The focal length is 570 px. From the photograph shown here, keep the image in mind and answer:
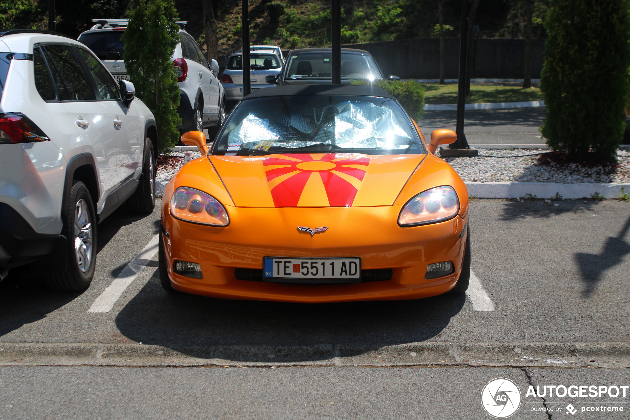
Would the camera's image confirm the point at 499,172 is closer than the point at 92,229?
No

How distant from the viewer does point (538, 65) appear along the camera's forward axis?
32.8 metres

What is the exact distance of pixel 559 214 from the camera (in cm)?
600

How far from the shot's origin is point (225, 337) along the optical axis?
3.16 metres

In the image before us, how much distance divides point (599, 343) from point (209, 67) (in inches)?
380

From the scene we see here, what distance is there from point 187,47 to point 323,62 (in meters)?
2.41

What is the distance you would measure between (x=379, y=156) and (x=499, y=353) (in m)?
1.56

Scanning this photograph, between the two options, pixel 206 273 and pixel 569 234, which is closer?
pixel 206 273

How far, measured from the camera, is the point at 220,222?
320 cm

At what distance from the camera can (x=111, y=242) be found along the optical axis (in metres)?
5.02

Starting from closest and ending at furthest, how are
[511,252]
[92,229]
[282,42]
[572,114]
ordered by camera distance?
[92,229] < [511,252] < [572,114] < [282,42]

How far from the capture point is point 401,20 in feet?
132

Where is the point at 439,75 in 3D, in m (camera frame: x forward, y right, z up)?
(31.97, 6.95, 7.51)

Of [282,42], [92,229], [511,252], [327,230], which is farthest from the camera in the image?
[282,42]

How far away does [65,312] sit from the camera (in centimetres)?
351

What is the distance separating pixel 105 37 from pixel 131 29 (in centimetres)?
162

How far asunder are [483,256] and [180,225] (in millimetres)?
2598

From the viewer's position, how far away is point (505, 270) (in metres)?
4.32

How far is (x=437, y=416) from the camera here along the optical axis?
7.94 feet

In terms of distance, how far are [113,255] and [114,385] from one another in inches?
85.4

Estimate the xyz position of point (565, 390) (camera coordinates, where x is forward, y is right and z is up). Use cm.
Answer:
(262, 115, -83)

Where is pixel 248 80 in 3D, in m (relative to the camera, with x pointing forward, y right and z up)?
(8.77, -1.03, 1.98)

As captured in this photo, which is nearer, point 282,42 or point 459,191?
point 459,191
